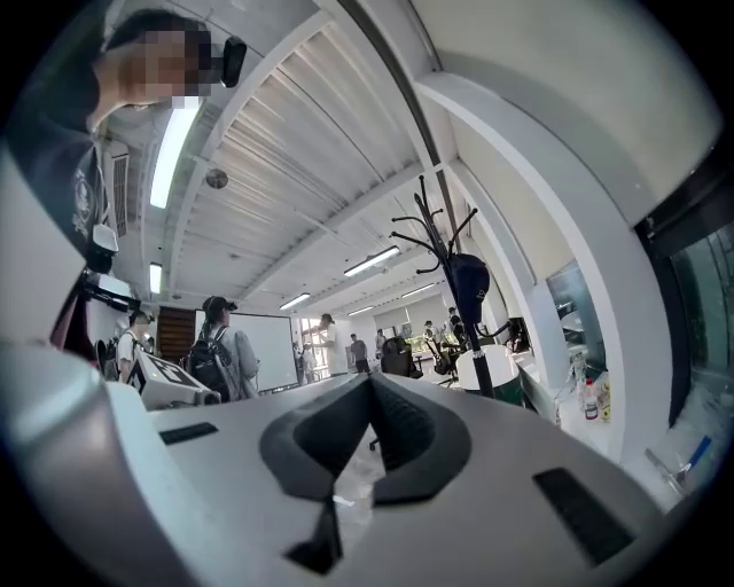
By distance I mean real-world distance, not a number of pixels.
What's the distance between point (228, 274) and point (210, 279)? roughly 1.6 feet
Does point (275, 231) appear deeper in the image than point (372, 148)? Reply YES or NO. YES
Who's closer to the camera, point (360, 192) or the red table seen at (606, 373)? I don't see the red table anywhere in the frame.
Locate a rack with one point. (482, 373)
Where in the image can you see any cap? (468, 280)
